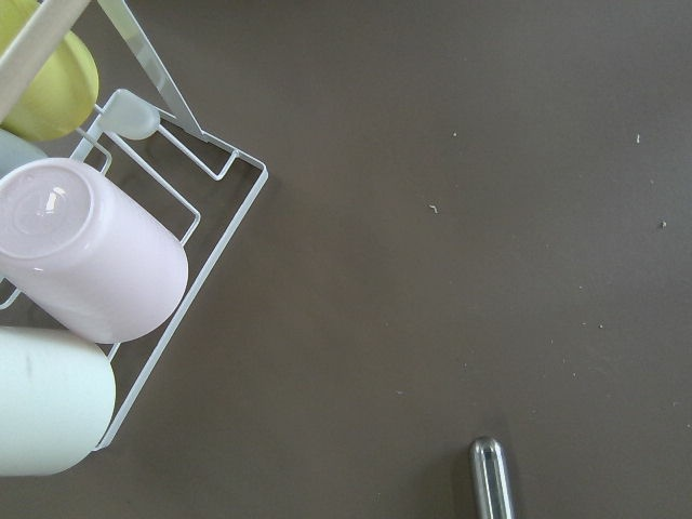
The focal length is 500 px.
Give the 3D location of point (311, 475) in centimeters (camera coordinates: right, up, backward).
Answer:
(-2.4, -14.5, -34.3)

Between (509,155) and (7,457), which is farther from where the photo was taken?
(509,155)

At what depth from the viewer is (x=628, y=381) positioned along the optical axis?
362mm

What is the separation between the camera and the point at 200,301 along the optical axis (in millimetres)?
364

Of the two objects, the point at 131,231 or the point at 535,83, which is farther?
the point at 535,83

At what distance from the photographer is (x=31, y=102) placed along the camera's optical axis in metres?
0.268

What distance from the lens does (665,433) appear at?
0.355 metres

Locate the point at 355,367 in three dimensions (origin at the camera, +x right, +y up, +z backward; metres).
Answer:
(0.006, -0.075, -0.358)

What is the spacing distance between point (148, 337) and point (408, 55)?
0.296 meters

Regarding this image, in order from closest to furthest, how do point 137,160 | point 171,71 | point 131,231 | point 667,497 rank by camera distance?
point 131,231
point 137,160
point 667,497
point 171,71

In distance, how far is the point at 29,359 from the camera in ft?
0.725

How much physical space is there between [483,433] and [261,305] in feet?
0.595

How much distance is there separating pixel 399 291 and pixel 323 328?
0.202ft

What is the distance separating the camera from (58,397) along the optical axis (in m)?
0.231

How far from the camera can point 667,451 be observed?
1.156 feet

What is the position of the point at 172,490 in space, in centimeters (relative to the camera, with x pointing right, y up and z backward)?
(-11.7, -15.3, -33.8)

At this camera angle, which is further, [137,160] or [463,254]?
[463,254]

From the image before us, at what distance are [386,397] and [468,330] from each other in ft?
0.252

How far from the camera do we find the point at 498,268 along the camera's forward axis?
0.375m

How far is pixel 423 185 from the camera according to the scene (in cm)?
38.7

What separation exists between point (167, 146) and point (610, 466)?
1.303 ft

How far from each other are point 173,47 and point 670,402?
46.4 cm

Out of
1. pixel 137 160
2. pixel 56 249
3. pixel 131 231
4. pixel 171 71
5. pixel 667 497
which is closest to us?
pixel 56 249
